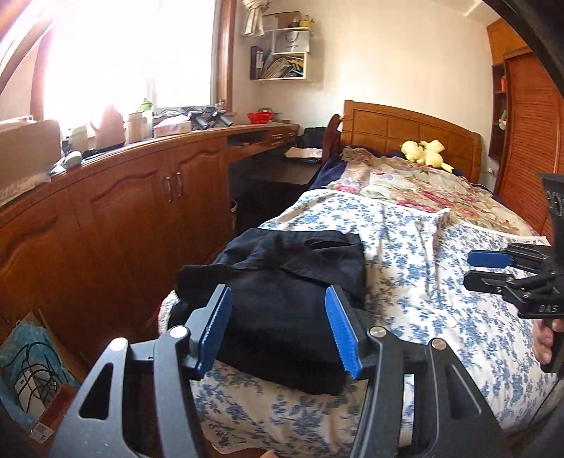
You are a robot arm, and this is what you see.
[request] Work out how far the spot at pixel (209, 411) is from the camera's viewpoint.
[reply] around 18.8 centimeters
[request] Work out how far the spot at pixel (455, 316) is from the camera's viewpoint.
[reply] around 29.1 centimeters
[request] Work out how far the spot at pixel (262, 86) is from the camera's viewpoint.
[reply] around 187.0 centimeters
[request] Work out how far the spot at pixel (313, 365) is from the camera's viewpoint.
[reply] around 19.5 centimeters
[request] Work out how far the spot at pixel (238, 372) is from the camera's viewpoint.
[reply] around 23.2 centimeters
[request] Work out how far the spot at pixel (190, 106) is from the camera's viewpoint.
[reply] around 125.5 centimeters
